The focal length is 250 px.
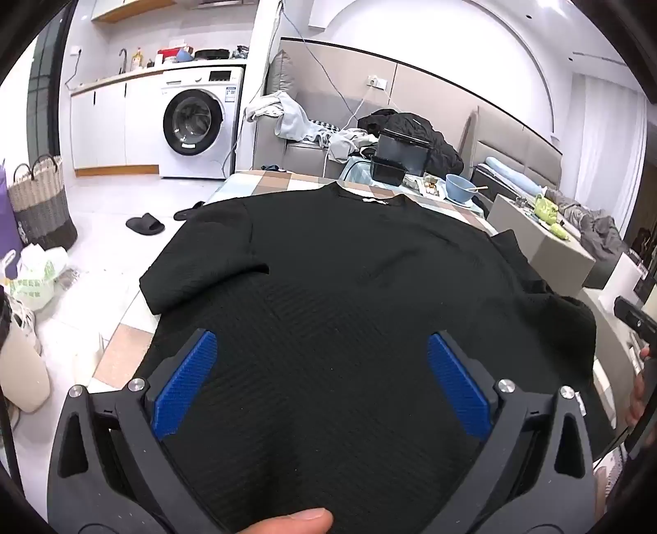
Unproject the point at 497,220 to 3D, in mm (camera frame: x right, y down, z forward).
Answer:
(844, -179, 982)

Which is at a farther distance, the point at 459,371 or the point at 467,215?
the point at 467,215

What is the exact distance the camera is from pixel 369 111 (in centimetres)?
212.7

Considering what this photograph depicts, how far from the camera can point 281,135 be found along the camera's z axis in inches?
63.32

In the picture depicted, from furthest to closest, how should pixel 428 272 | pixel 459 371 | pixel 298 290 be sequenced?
pixel 428 272, pixel 298 290, pixel 459 371

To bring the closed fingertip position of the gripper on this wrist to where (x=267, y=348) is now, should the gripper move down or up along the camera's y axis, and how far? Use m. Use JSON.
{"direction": "down", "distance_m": 0.049}

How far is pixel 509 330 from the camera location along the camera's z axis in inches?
11.84

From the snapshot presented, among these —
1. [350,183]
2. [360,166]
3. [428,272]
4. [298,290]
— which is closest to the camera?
[298,290]

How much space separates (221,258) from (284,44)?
266.5 centimetres

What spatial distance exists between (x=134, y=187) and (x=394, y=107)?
2645mm

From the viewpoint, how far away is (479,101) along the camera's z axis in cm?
205.5

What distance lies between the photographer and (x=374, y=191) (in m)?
0.71

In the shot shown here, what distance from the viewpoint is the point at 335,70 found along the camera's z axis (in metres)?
2.02

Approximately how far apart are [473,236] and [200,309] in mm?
628

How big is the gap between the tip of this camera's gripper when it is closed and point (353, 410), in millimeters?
109

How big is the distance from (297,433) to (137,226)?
155.2cm

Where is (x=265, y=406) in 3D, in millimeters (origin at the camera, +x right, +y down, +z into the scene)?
(-45, 119, 172)

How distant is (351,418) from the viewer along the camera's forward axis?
174mm

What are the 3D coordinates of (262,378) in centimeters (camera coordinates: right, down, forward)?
(-5.1, 10.3, 19.2)

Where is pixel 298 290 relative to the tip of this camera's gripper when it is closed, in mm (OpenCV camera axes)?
(-26, 2, 151)

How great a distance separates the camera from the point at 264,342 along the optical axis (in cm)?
22.1

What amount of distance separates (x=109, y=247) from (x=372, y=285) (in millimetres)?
1460

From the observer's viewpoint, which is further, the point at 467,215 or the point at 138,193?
the point at 138,193

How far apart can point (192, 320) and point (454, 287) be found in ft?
1.27

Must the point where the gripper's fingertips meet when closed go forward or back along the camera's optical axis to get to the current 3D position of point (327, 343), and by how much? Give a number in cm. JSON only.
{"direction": "forward", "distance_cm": 10.6}

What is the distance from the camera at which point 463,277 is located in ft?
1.36

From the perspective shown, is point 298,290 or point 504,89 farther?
point 504,89
